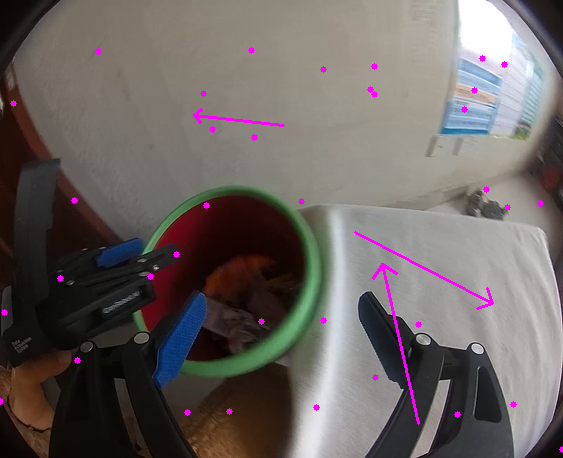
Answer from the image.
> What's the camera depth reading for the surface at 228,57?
10.8 inches
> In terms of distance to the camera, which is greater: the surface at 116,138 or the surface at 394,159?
the surface at 394,159
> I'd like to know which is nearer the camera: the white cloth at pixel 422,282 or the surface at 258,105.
the white cloth at pixel 422,282
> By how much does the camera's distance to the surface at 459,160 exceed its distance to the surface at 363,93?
9.7 inches
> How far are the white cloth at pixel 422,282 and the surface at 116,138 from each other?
23.1 inches
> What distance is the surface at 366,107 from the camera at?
16.3 inches
